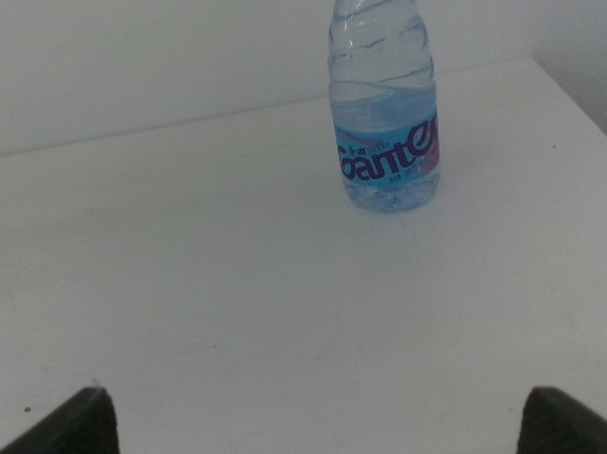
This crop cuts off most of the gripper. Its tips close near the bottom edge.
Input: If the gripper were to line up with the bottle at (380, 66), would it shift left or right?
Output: right
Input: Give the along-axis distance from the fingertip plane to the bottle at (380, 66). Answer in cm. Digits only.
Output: 28.9
